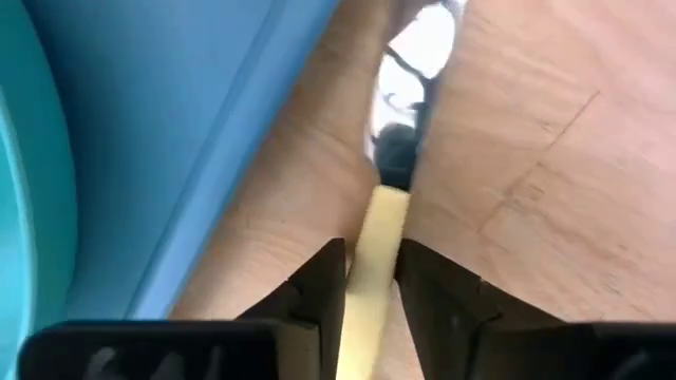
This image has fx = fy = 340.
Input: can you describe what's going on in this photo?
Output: a black gripper is around the pale yellow handle of a shiny metal utensil, over a wood-look surface. on the left there's a flat-looking blue object with a straight edge, and part of a round teal thing that looks like a bowl or plate.
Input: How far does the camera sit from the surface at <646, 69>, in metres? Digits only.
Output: 0.087
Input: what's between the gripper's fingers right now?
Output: the pale yellow handle of a metal utensil
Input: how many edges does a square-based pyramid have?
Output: eight edges
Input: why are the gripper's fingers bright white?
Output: they aren't, they're black
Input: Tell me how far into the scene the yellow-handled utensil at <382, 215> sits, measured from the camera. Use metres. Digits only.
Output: 0.096
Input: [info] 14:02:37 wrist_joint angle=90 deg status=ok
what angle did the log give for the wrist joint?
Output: the log gave the wrist joint angle as 90 degrees.
